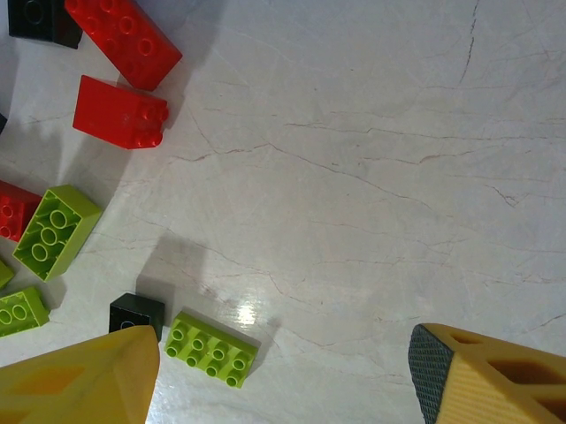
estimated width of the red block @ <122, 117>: 3.2 centimetres.
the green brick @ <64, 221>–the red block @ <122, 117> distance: 9.8 centimetres.
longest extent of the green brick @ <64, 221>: 6.8 centimetres.
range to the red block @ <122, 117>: 19.8 centimetres.
